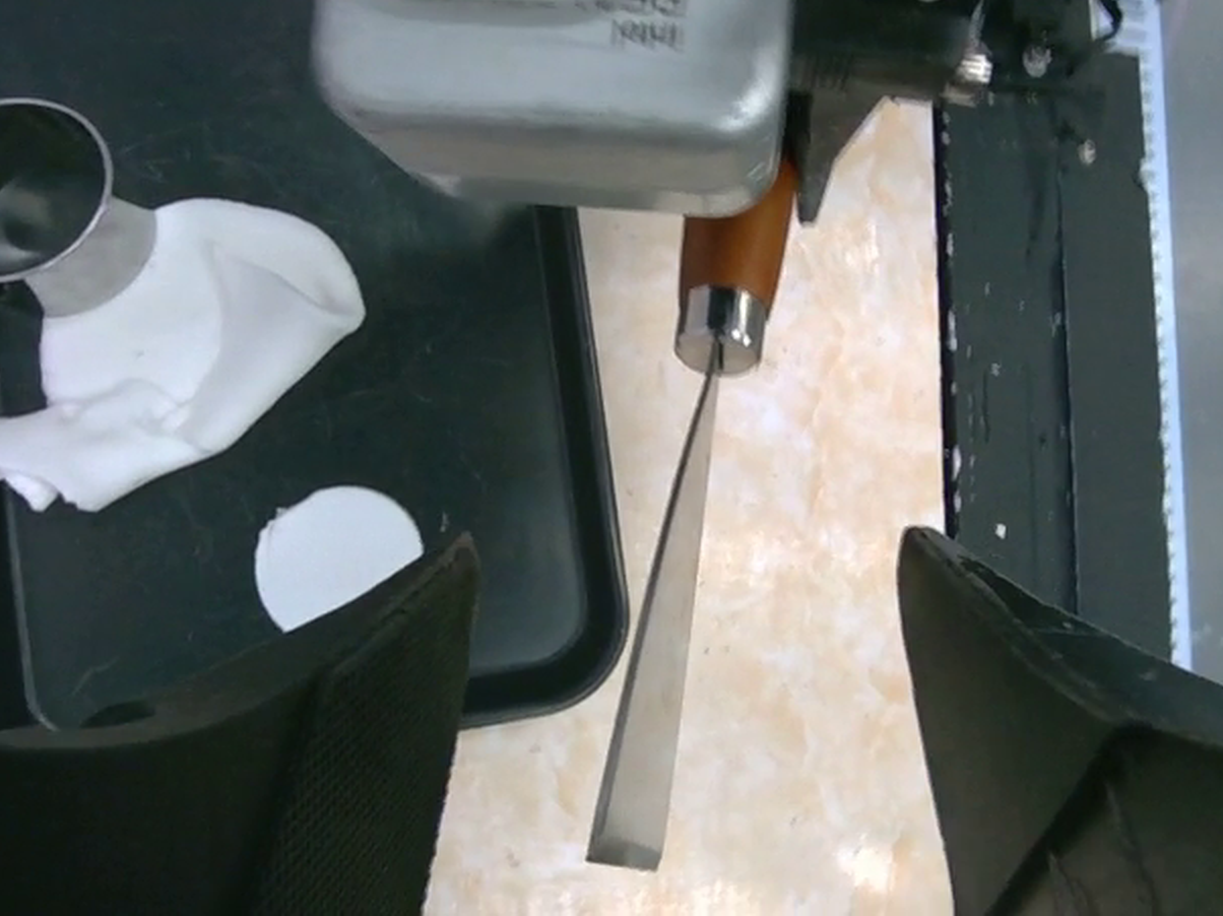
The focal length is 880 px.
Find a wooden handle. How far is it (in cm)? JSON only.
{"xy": [732, 246], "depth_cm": 19.0}
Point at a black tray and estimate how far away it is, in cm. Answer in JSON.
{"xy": [90, 602], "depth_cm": 33.2}
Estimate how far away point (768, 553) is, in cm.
39.7
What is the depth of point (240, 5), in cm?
35.9
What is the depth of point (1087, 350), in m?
0.438
